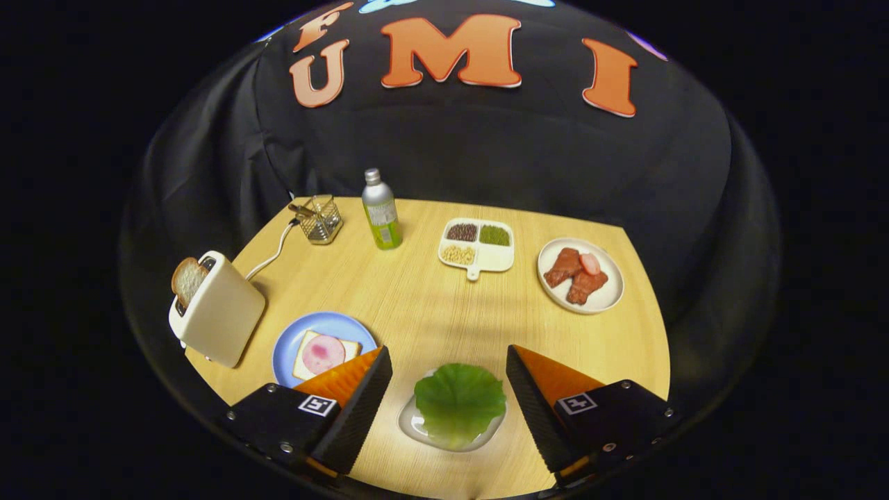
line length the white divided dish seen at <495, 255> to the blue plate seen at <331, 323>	356 mm
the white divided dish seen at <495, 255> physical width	164 mm
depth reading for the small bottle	400 mm
